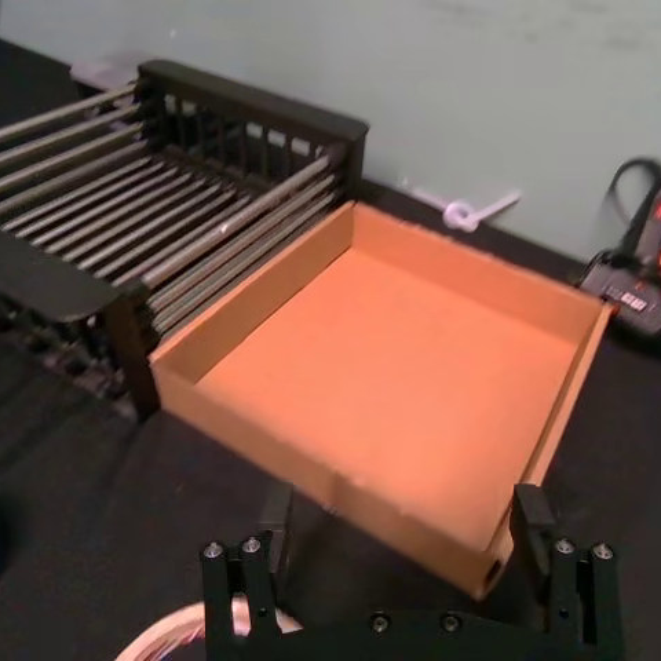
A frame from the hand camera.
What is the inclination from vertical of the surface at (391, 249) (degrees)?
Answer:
3 deg
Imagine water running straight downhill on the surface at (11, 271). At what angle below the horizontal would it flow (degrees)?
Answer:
2 deg
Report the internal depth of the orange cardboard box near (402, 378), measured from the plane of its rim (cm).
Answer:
4 cm
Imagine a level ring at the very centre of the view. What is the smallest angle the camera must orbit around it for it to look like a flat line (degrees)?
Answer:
43 deg
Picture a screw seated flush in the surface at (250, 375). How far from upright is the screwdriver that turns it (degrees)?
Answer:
1 deg
